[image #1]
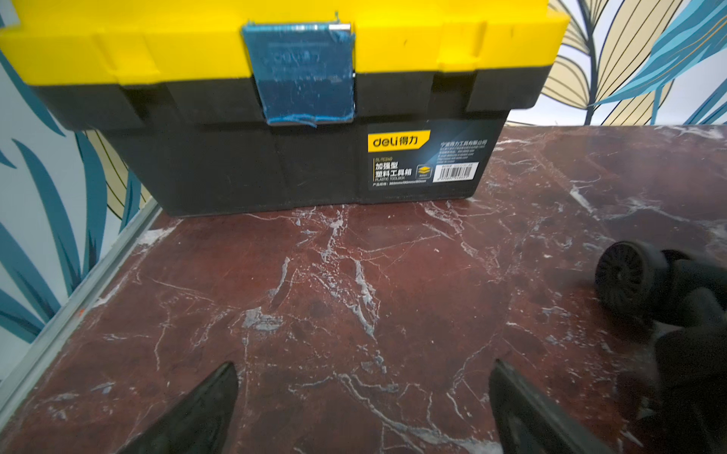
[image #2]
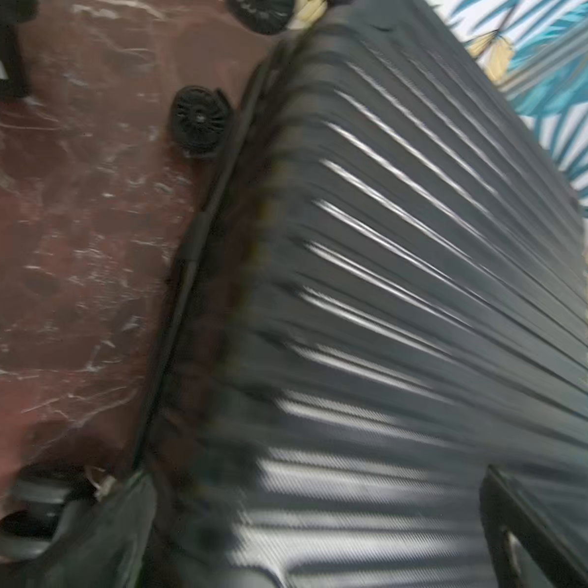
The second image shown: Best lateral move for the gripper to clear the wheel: right.
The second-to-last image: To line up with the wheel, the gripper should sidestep right.
